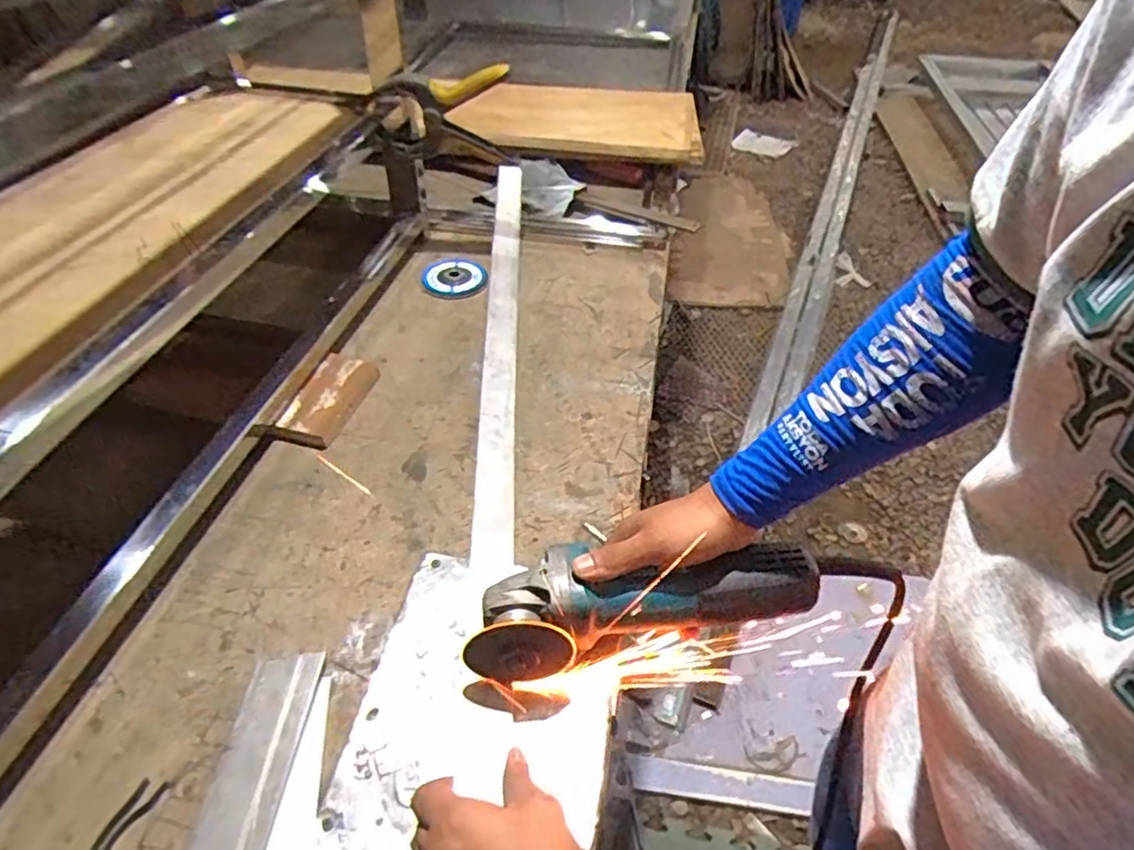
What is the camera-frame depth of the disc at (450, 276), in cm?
92.9
